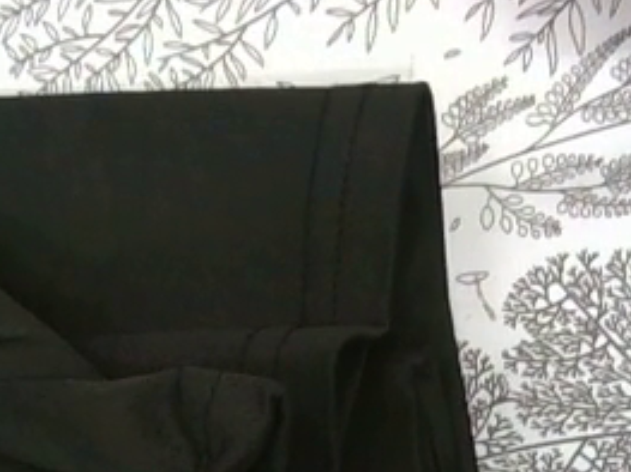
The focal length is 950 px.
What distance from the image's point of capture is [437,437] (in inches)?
8.03

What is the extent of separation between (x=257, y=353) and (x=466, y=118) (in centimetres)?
6.6

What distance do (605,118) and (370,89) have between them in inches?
1.88

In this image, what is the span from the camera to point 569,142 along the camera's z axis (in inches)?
7.99

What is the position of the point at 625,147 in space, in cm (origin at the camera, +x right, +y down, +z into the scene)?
(6.2, -1.7, 20.2)

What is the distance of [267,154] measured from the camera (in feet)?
0.676

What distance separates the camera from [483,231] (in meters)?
0.206

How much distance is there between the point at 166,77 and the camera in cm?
21.1

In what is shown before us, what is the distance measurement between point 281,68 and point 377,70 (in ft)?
0.067

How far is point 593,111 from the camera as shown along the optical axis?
0.663ft

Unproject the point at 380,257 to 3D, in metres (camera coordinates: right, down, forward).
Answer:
(0.013, 0.005, 0.202)

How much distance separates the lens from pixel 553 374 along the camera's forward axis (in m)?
0.206

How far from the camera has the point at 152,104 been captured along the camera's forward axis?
20.9cm

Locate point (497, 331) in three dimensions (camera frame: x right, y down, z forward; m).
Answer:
(0.039, 0.021, 0.207)

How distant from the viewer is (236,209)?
0.207 metres

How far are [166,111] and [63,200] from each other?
3.1cm

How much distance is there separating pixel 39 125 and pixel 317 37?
0.064m

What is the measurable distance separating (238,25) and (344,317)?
0.217 ft
